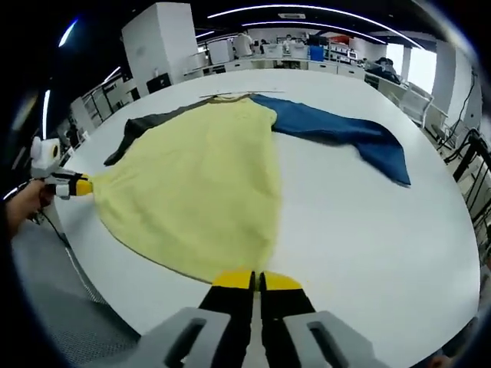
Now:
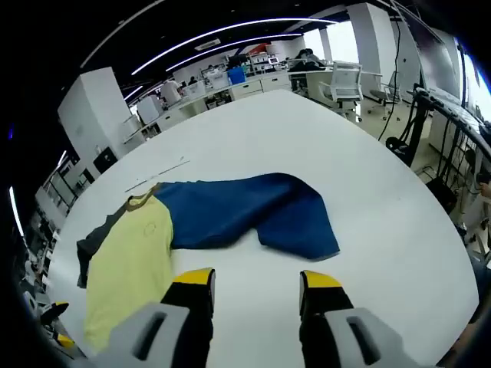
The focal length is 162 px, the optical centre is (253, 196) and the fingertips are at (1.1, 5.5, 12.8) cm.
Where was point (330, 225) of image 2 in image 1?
[406, 167]
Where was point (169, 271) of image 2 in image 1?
[270, 141]
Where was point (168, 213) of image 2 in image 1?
[270, 109]
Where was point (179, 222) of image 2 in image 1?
[283, 116]
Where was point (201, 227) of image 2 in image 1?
[306, 125]
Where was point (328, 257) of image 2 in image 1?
[402, 185]
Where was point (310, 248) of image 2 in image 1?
[392, 172]
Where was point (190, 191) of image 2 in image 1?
[292, 105]
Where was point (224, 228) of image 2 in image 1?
[335, 130]
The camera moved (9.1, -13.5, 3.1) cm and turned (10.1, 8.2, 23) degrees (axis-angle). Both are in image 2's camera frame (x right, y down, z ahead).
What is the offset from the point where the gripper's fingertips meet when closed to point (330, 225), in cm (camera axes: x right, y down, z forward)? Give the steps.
In image 1: (406, 167)
Lens distortion: too large to triangulate
Depth ≈ 17.9 cm
Right of the camera ≈ 9.3 cm
Down from the camera ≈ 3.6 cm
From the fingertips = (right, down, depth) - fingertips = (9.3, 3.6, 17.9) - (1.1, 5.5, 12.8) = (8.2, -1.9, 5.1) cm
Between the fingers? no
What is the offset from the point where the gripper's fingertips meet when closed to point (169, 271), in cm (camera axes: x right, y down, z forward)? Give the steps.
In image 1: (270, 141)
Lens distortion: too large to triangulate
Depth ≈ 18.9 cm
Right of the camera ≈ -12.0 cm
Down from the camera ≈ 10.7 cm
From the fingertips = (right, down, depth) - fingertips = (-12.0, 10.7, 18.9) - (1.1, 5.5, 12.8) = (-13.1, 5.2, 6.1) cm
Between the fingers? no
